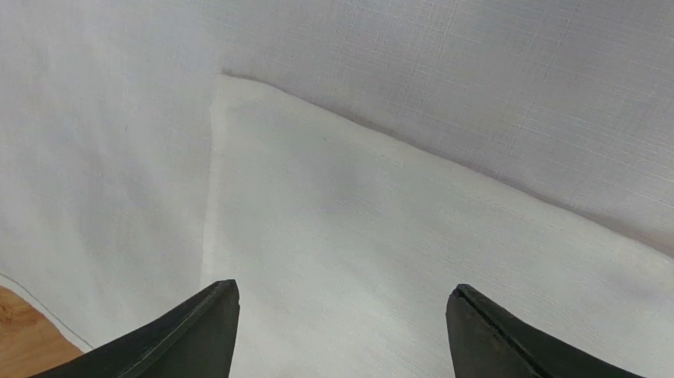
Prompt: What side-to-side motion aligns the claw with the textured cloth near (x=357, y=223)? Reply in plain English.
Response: 0.007 metres right, roughly.

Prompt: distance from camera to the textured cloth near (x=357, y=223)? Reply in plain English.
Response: The camera is 0.226 metres from the textured cloth near (x=357, y=223).

